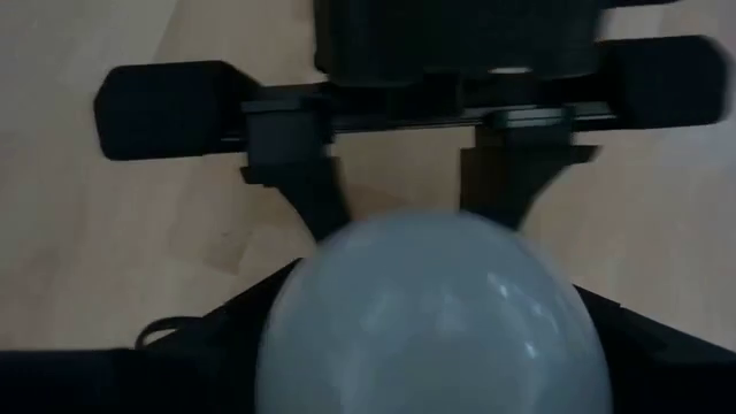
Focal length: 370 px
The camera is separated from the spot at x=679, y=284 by 224 millimetres.
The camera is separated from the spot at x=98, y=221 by 198 millimetres.
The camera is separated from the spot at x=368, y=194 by 215 millimetres.
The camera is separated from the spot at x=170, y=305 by 195 millimetres.
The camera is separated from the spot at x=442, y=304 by 63 millimetres.
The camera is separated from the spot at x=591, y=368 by 65 millimetres.
